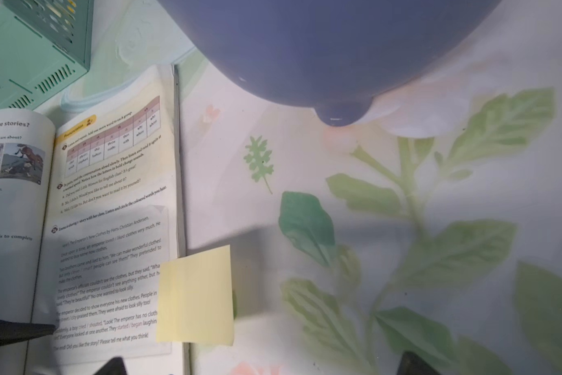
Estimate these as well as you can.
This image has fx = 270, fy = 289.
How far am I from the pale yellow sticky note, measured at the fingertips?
89 mm
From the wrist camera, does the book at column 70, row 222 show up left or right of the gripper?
Left
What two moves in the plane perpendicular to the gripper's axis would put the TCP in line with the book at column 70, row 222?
Left: 182 mm and down: 47 mm
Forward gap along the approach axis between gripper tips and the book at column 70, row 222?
173 mm
